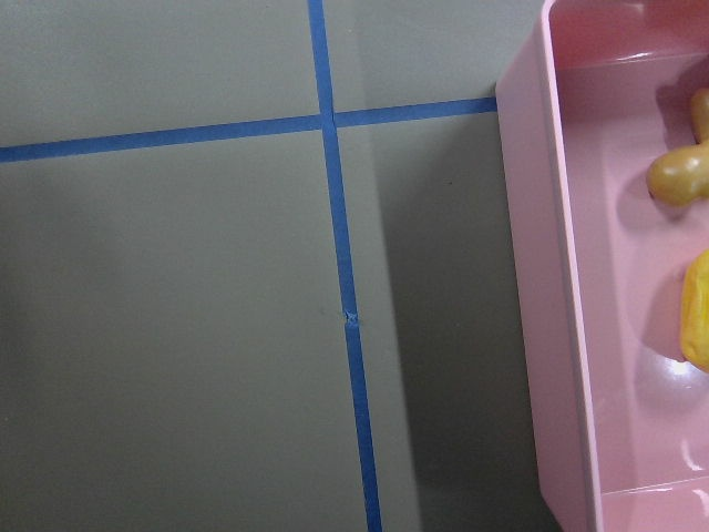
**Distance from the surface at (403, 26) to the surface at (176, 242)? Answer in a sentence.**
I get 21.3 centimetres.

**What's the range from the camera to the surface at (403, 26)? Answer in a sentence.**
I'd estimate 34.9 centimetres.

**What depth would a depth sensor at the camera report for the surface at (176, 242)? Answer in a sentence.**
The surface at (176, 242) sits about 35.2 centimetres away.

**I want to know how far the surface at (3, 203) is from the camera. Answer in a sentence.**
The surface at (3, 203) sits about 34.6 centimetres away.

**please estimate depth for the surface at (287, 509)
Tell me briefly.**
Estimated at 36.5 centimetres.

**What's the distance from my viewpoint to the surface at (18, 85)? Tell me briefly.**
34.2 centimetres or so.

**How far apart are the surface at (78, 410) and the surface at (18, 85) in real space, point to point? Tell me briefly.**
Around 22.3 centimetres, point to point.

